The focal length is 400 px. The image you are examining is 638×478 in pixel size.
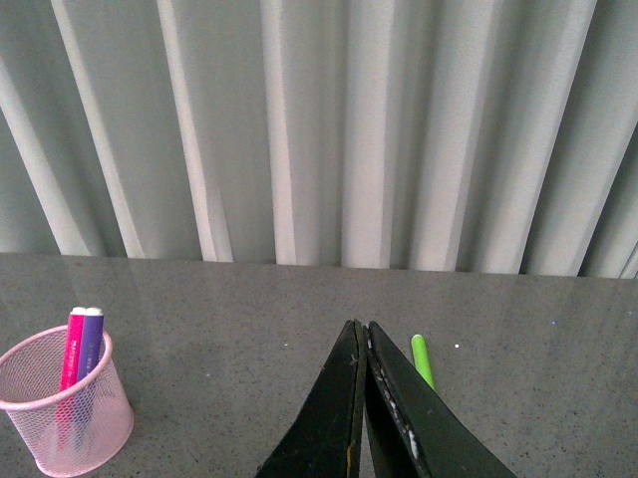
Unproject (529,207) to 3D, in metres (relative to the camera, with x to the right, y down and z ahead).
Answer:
(0.295, -0.051, 0.555)

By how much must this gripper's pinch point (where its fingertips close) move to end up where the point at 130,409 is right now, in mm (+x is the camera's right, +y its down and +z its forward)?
(-191, 138, 279)

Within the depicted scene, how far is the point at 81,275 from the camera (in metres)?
0.624

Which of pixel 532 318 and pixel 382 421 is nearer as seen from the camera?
pixel 382 421

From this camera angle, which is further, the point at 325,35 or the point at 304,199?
the point at 304,199

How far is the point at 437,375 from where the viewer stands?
0.435 m

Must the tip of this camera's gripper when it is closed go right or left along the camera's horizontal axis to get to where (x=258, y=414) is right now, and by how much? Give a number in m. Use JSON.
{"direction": "left", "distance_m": 0.069}

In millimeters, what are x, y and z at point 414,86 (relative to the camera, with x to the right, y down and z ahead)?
(128, -213, 534)

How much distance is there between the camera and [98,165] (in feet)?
2.062

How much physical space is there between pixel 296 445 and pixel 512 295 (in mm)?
584

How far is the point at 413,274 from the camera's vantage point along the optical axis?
620 mm

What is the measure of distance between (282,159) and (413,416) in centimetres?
51.3

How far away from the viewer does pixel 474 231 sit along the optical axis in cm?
63.5

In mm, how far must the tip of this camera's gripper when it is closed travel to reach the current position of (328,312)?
443

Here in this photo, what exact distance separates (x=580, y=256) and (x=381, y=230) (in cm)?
30.5

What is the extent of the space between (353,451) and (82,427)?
34.2 cm

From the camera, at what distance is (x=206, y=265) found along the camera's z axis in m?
0.647

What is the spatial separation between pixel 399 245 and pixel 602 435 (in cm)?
36.0

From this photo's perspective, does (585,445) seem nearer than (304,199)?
Yes

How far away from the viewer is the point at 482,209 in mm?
611

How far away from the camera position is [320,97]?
542 millimetres

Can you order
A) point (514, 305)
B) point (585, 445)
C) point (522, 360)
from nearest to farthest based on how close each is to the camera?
point (585, 445)
point (522, 360)
point (514, 305)

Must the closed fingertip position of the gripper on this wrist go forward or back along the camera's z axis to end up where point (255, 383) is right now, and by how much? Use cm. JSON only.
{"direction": "forward", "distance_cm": 32.8}

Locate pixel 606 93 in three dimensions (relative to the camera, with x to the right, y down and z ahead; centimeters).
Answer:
(35.1, -18.5, 48.1)

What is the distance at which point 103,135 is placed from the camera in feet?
1.763

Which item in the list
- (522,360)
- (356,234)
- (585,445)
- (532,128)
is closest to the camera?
(585,445)

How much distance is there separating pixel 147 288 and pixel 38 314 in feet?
0.466
